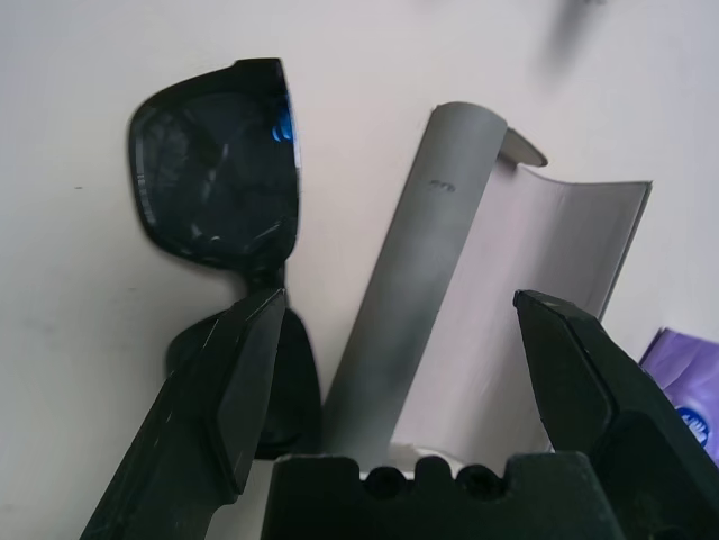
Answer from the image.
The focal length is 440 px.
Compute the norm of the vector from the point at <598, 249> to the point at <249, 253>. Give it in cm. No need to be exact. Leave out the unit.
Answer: 16
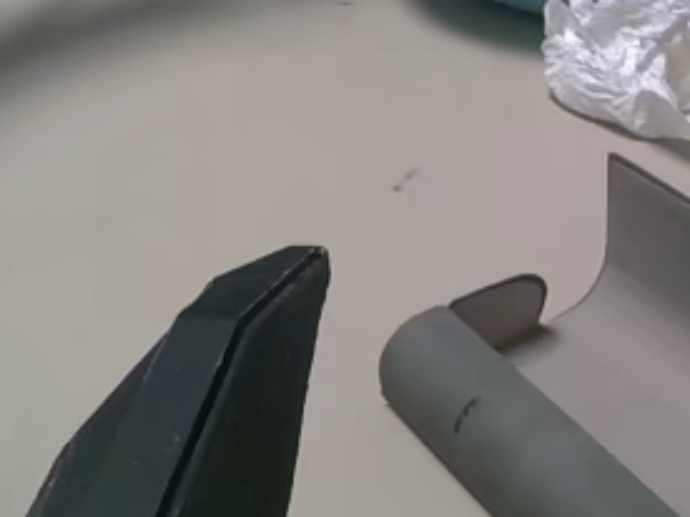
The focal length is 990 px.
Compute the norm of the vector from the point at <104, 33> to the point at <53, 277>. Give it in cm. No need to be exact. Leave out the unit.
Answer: 18
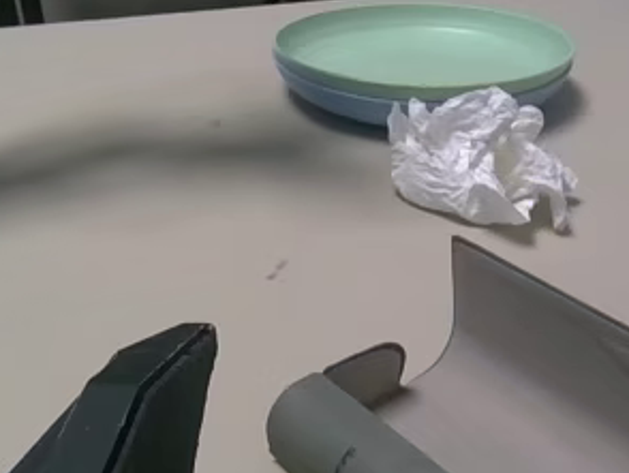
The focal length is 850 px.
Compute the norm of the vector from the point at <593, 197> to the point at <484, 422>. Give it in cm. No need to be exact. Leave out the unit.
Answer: 19
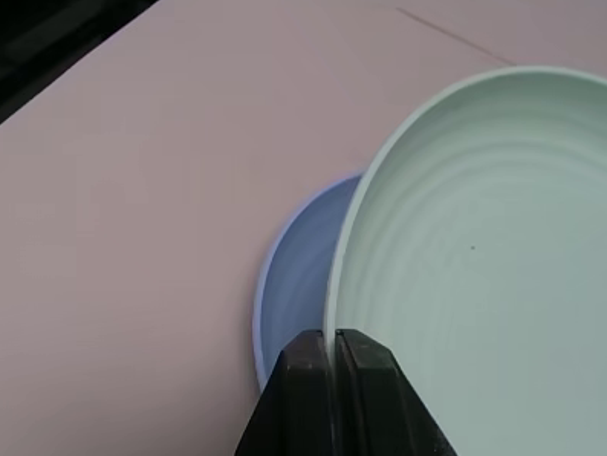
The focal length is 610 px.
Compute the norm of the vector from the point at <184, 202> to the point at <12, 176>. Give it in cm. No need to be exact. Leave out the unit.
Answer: 7
